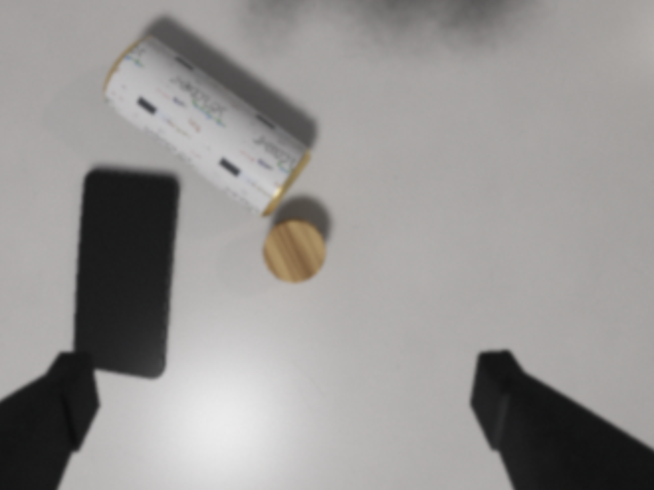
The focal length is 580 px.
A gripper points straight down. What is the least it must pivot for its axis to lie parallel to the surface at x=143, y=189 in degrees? 90°
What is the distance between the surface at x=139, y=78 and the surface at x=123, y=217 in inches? 4.0 inches
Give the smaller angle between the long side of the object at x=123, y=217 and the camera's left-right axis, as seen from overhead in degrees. 84°
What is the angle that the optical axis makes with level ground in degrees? 83°
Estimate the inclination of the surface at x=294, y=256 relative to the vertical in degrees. 90°
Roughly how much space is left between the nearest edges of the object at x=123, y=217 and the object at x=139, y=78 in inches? 0.8 inches
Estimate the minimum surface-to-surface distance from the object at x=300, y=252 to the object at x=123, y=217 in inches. 2.4 inches
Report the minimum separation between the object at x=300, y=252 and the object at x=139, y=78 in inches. 0.3 inches
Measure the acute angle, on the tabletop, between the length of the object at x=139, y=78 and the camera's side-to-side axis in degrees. 37°
